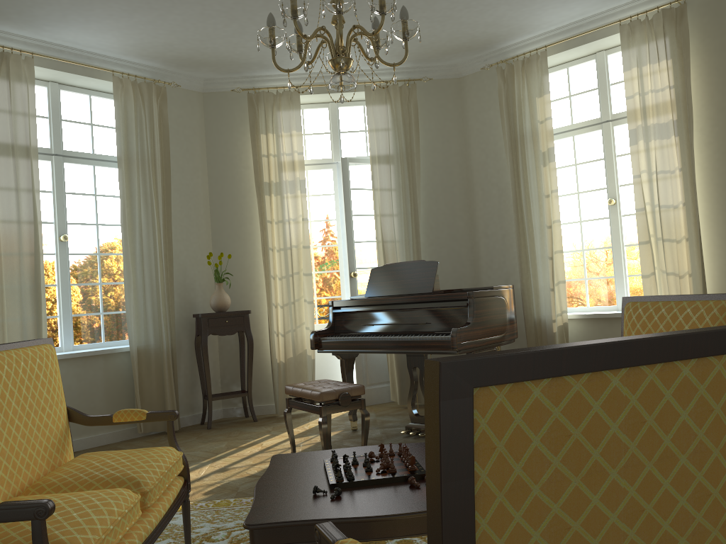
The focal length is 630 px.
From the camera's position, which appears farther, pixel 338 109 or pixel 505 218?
pixel 338 109

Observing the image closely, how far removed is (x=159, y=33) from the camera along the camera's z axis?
217 inches

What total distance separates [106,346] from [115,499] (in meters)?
4.32

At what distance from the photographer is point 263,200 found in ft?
21.7

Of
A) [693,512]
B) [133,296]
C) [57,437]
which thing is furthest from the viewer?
[133,296]

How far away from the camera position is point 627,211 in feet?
19.7

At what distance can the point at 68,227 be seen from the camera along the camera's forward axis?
19.5ft

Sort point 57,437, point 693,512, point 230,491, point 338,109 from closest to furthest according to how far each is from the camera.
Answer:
point 693,512
point 57,437
point 230,491
point 338,109

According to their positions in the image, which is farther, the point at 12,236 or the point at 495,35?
the point at 495,35

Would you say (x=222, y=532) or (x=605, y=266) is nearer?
(x=222, y=532)

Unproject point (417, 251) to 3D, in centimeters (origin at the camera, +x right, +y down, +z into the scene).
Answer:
(57, -21, 657)

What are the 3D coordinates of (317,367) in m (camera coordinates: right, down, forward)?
(-0.50, 1.07, 7.00)

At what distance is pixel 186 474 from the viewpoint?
9.67 ft

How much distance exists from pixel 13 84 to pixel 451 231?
14.2 ft

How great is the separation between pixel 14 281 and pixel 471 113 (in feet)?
15.4

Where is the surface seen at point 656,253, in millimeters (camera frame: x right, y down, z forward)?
(2546, -163, 5448)

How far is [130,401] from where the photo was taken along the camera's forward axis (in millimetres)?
5916

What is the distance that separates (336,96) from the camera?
6.96 m

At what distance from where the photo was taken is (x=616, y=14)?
5.67 m

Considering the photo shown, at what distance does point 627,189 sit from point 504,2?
2105 mm

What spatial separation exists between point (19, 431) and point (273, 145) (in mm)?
4592

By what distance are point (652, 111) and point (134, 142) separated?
15.4 feet

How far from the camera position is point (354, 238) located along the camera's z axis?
6830 mm
